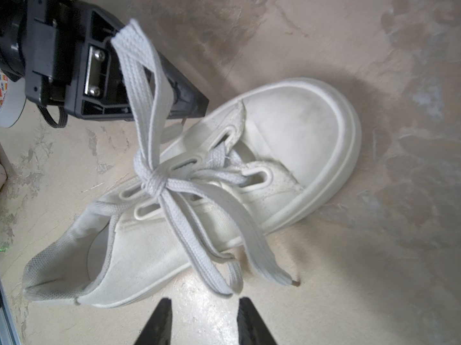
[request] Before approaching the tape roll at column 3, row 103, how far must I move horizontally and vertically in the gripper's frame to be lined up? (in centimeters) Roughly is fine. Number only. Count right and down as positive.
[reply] -31, -5
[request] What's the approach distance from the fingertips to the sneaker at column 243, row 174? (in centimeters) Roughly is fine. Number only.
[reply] 6
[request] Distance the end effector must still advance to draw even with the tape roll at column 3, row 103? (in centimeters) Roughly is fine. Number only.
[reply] 31
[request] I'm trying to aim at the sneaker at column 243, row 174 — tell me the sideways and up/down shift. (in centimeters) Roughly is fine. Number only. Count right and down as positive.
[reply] 3, -4
